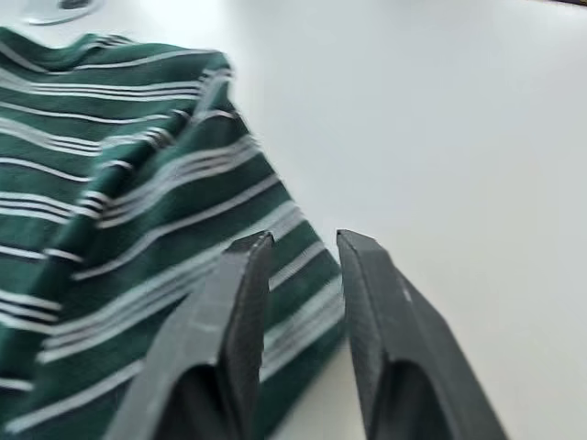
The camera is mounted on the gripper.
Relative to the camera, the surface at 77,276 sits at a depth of 11.1 centimeters.
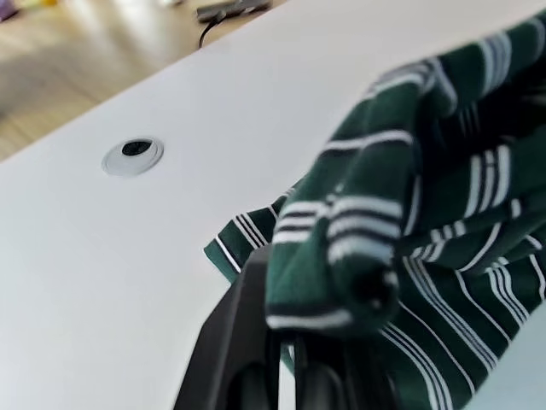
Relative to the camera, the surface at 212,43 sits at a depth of 39.4 centimeters.
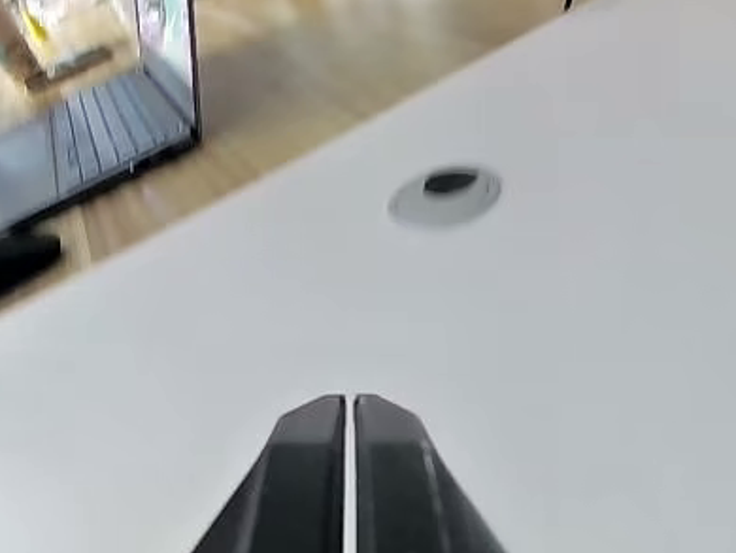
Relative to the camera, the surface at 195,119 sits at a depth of 48.2 centimeters.
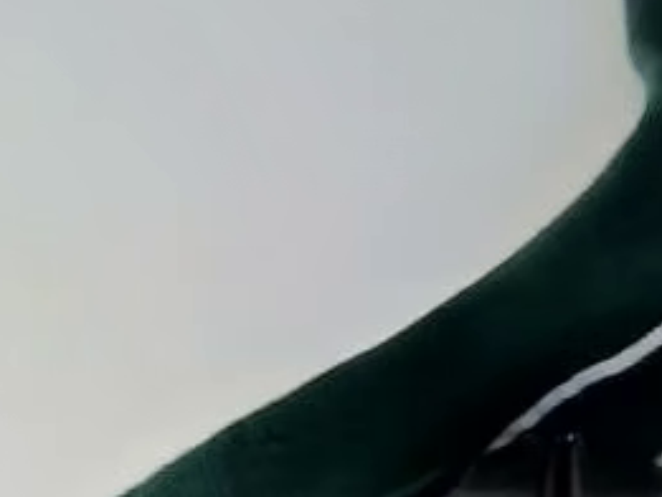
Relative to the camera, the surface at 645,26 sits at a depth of 11.9 centimeters.
